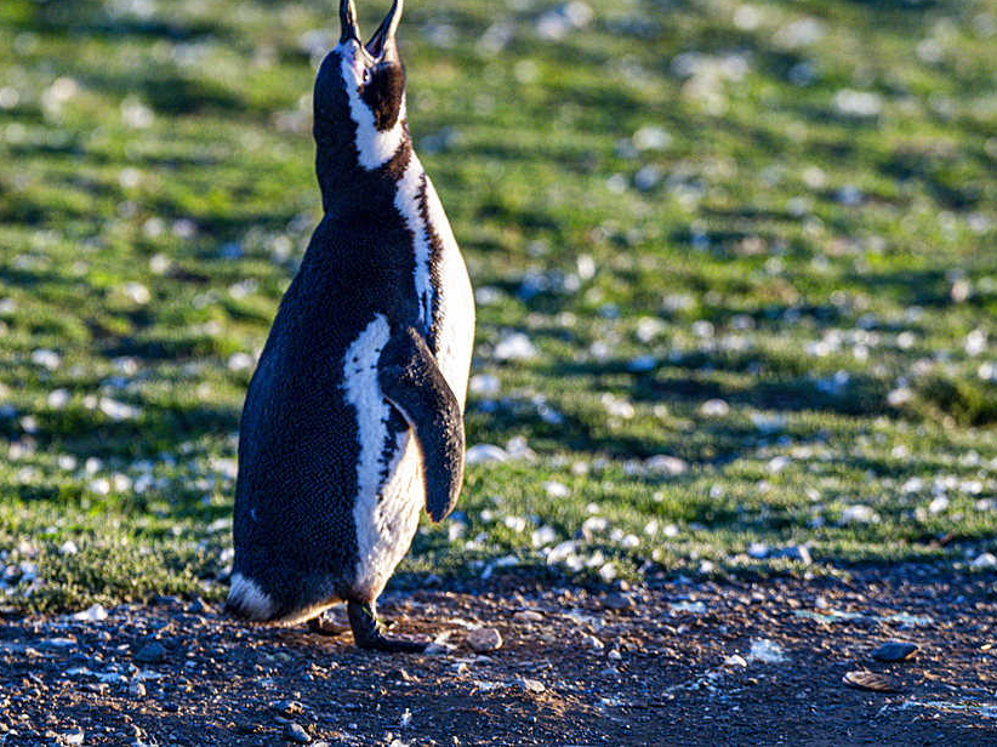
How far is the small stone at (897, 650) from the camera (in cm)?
1188.3
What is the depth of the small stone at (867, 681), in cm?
1134.4
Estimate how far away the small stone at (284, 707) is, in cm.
1080.5
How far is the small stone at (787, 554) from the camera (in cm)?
1468.0
